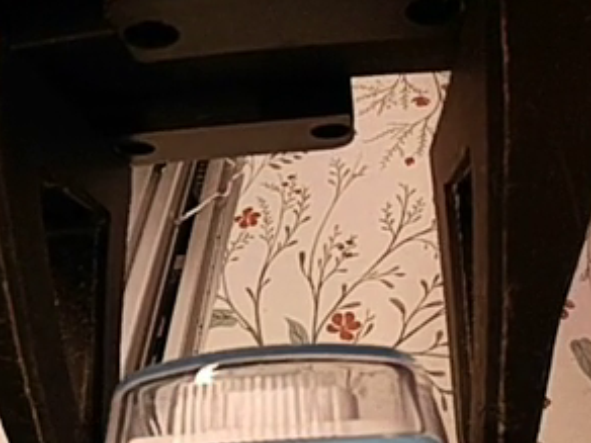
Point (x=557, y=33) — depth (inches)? 3.2
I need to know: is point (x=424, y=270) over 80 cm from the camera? no
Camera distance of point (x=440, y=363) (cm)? 30.0
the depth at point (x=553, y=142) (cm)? 8.4
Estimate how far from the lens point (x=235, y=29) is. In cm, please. 9.6
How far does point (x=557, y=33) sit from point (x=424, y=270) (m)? 0.266
